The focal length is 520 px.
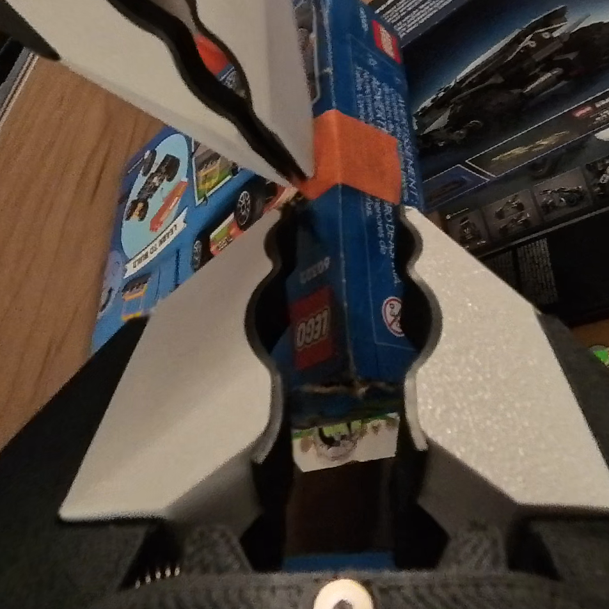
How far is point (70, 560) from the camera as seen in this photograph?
0.211 ft

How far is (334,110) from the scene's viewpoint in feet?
0.49

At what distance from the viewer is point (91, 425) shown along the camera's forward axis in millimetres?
79

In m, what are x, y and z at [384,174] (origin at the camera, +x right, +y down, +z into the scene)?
(0.026, -0.041, 0.155)

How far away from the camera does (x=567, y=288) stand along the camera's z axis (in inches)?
14.03

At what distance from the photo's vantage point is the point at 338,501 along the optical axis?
0.32 meters

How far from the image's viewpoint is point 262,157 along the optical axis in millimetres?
134

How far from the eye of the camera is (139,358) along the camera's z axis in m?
0.09

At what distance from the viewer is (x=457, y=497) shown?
0.07 meters

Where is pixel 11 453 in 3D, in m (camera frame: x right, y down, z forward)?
(-0.039, 0.020, 0.077)

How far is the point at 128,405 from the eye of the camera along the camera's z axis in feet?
0.27
